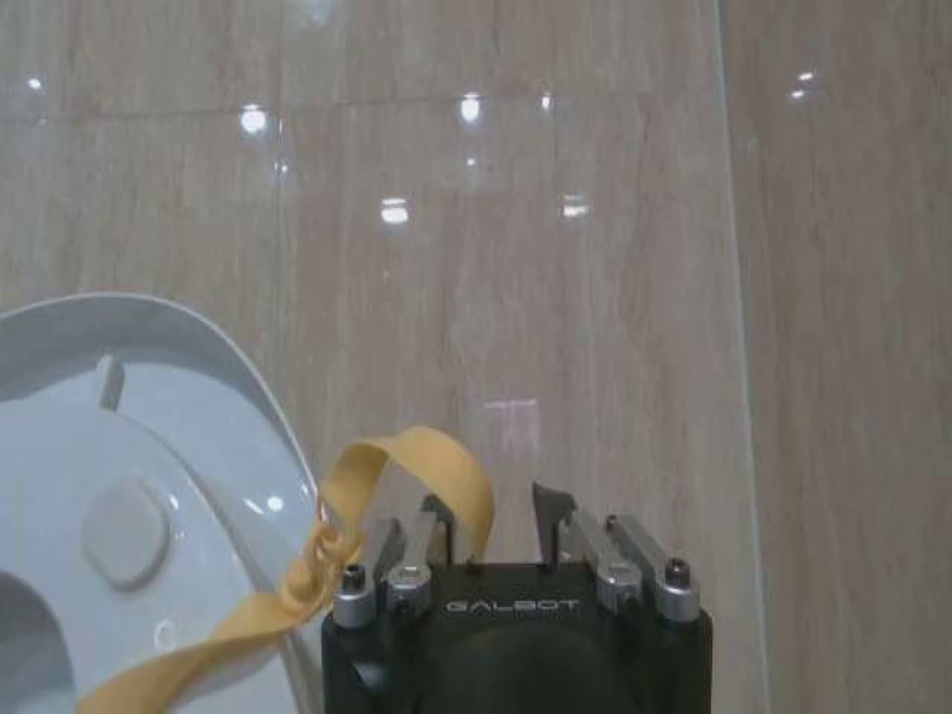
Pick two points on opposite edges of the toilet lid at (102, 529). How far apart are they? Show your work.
Physical span ≈ 12.1 cm
Endpoints: (26, 400), (173, 648)
Apparent span = √((173 - 26)² + (648 - 400)²) = 288 px
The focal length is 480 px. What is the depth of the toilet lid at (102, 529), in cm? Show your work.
Distance = focal length · physical span / apparent span = 480 · 12.1 / 288 = 20.2 cm
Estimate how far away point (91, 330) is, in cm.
26.6
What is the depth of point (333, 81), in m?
0.520
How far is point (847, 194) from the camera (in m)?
0.364
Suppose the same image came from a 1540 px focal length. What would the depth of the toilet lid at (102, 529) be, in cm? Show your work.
Distance = focal length · physical span / apparent span = 1540 · 12.1 / 288 = 64.7 cm
